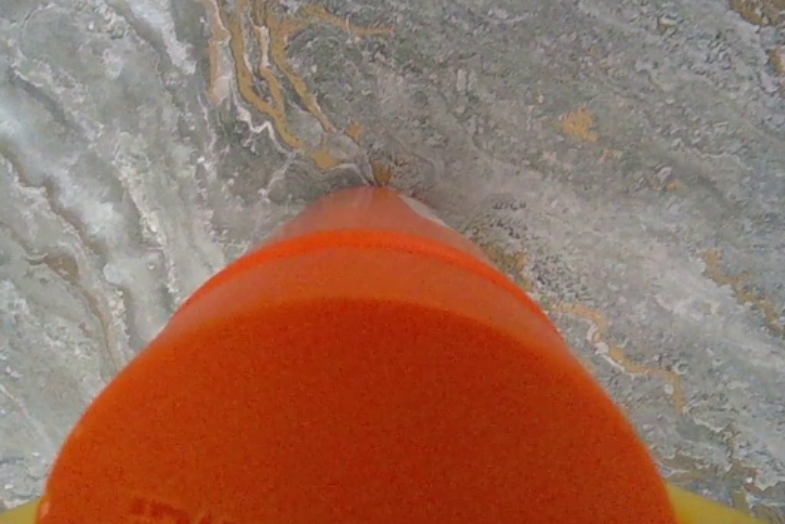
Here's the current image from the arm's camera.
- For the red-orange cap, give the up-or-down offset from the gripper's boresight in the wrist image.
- Up 3.7 centimeters.
